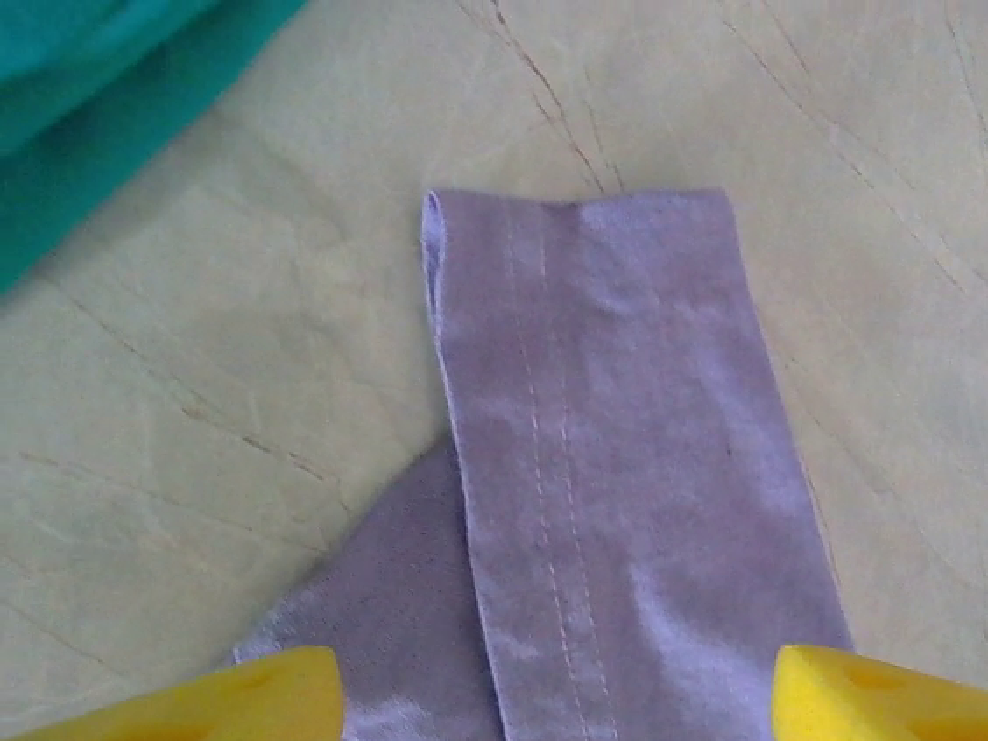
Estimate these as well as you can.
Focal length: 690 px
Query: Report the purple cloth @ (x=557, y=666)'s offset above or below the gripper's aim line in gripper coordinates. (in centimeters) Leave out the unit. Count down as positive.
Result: 3.2
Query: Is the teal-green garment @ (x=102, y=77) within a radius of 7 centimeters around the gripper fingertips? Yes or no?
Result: No.
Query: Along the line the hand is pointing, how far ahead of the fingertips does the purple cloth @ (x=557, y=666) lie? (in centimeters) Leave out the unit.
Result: 3.5
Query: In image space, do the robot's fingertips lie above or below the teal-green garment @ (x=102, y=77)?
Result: Below.
